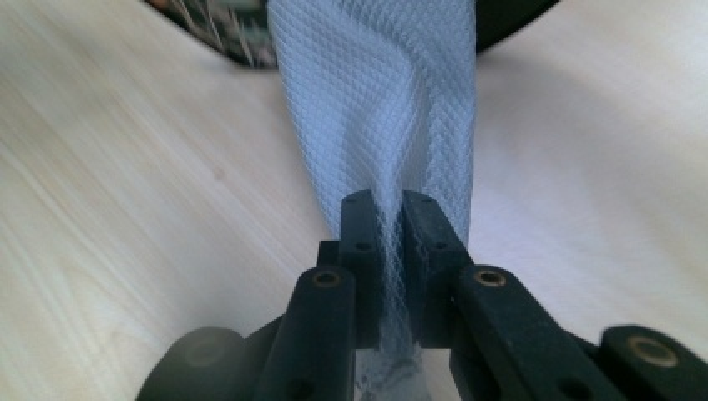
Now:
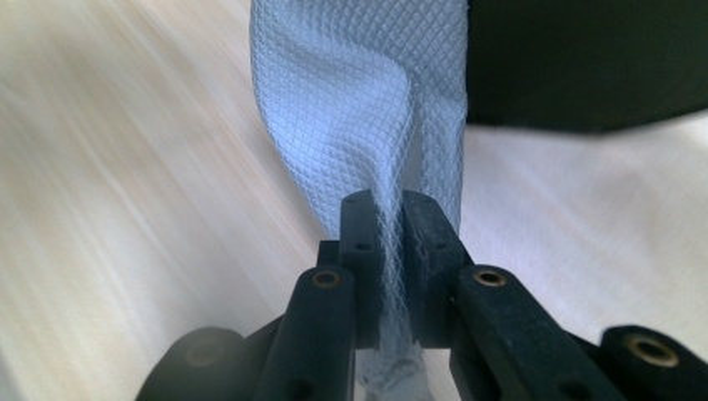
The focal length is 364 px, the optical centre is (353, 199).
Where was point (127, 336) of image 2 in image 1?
[35, 303]
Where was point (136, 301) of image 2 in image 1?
[41, 269]
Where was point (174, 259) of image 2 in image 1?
[76, 226]
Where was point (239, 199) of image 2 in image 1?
[134, 162]
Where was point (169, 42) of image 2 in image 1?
[61, 26]
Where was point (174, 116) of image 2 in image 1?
[70, 93]
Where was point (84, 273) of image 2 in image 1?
out of view
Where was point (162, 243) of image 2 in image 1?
[64, 212]
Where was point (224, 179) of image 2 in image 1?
[119, 146]
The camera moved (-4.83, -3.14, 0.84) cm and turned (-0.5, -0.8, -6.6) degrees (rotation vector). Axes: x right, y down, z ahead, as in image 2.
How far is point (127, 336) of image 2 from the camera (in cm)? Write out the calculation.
In image 1: (35, 303)
Lens distortion: small
Corrected for the turn = (35, 303) rotated by (0.5, 0.8, 6.6) degrees = (35, 262)
Shift in x = 35 − 127 = -92 px
Pixels from centre = 35 − 353 = -318 px
Depth = (focal length × move right − pixels from centre × move ahead) ÷ shift = (364 × (-4.83) − (-318) × 0.84) ÷ (-92) = (-1758.12 − (-267.12)) ÷ (-92) = -1491 ÷ (-92) = 16.2 cm
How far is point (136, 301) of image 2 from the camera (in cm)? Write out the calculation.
In image 1: (41, 269)
Lens distortion: small
Corrected for the turn = (41, 269) rotated by (0.5, 0.8, 6.6) degrees = (44, 229)
Shift in x = 44 − 136 = -92 px
Pixels from centre = 44 − 353 = -309 px
Depth = (focal length × move right − pixels from centre × move ahead) ÷ shift = (364 × (-4.83) − (-309) × 0.84) ÷ (-92) = (-1758.12 − (-259.56)) ÷ (-92) = -1498.56 ÷ (-92) = 16.3 cm
